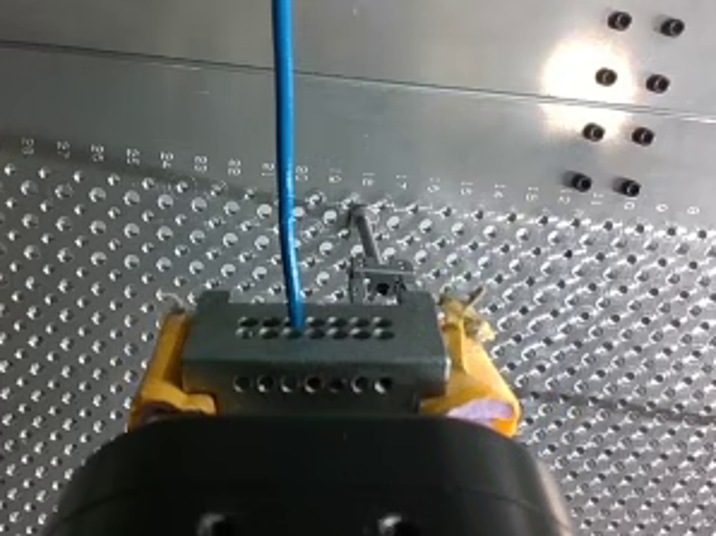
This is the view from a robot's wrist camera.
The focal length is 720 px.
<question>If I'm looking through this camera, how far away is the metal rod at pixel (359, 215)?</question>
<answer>43.7 cm from the camera.</answer>
